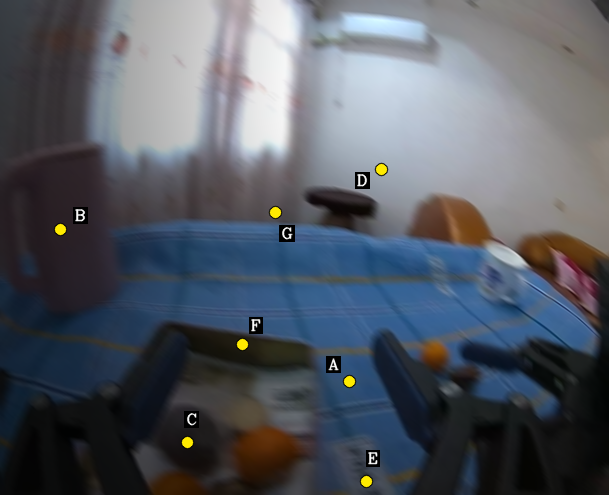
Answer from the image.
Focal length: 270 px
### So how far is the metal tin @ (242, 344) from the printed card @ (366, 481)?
166 mm

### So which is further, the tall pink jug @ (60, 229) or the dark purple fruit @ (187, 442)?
the tall pink jug

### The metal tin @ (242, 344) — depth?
235 mm

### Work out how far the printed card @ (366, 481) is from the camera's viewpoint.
144 mm

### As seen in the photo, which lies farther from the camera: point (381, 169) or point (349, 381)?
point (381, 169)

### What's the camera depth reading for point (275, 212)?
2225 mm

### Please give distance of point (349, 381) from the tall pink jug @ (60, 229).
370 mm

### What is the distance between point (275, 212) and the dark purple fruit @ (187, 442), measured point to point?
2149 mm

